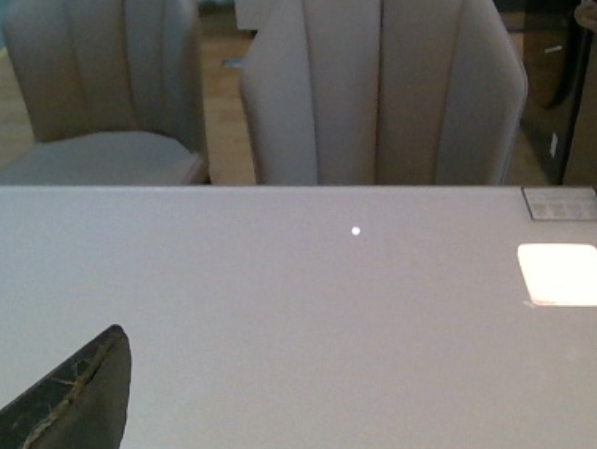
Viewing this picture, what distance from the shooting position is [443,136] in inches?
43.17

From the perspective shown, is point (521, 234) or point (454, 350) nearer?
point (454, 350)

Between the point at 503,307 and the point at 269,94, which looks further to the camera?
the point at 269,94

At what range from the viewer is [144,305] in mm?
650

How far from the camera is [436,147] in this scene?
1113 mm

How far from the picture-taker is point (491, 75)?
1.005m

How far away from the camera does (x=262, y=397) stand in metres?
0.539

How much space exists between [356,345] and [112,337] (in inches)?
19.93

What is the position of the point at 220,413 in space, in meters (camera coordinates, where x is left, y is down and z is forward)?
(0.064, 0.156, 0.528)

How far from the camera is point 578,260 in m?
0.679

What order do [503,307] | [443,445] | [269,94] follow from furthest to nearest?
[269,94] → [503,307] → [443,445]

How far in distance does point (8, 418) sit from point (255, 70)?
0.967 m

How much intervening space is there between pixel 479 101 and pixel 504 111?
0.147 feet

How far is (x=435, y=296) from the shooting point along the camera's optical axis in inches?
25.23

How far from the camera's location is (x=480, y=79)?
101.6cm

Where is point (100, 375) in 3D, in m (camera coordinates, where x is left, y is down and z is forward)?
(0.028, 0.021, 0.090)

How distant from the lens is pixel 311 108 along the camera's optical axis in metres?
1.078

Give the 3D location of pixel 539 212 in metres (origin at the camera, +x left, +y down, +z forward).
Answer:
(-0.294, -0.014, 0.751)

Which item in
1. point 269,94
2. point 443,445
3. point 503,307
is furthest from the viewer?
point 269,94

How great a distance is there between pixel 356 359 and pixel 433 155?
2.071 ft

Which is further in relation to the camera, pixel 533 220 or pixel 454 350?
pixel 533 220

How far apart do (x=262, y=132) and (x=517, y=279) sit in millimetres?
525

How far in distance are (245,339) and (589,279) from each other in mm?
366
